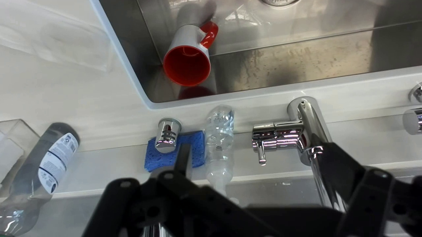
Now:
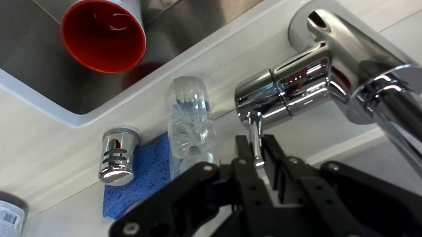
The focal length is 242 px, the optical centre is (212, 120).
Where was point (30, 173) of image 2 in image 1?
[100, 124]
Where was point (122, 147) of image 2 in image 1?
[172, 131]
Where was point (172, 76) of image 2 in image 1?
[218, 103]
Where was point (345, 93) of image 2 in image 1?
[302, 148]
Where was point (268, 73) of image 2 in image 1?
[272, 125]
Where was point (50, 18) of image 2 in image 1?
[146, 31]
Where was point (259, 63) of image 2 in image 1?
[267, 114]
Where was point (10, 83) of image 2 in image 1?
[132, 74]
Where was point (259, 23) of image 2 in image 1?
[276, 96]
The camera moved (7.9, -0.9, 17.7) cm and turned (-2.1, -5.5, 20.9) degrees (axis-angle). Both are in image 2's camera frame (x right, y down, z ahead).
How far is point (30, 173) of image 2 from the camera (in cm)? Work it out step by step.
In image 1: (100, 124)
Lens distortion: small
Without the rotation = (100, 124) rotated by (2.1, 5.5, -20.9) degrees = (134, 149)
Parallax in x = 134 - 30 = 104 px
Pixels from centre = 134 - 212 = -78 px
Depth = (focal length * move right - pixels from centre * move ahead) / parallax = (242 * 7.9 - (-78) * 17.7) / 104 = (1911.8 - (-1380.6)) / 104 = 3292.4 / 104 = 31.7 cm
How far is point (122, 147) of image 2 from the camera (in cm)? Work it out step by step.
In image 1: (172, 131)
Lens distortion: small
Without the rotation = (172, 131) rotated by (2.1, 5.5, -20.9) degrees = (200, 131)
Parallax in x = 200 - 122 = 78 px
Pixels from centre = 200 - 212 = -12 px
Depth = (focal length * move right - pixels from centre * move ahead) / parallax = (242 * 7.9 - (-12) * 17.7) / 78 = (1911.8 - (-212.4)) / 78 = 2124.2 / 78 = 27.2 cm
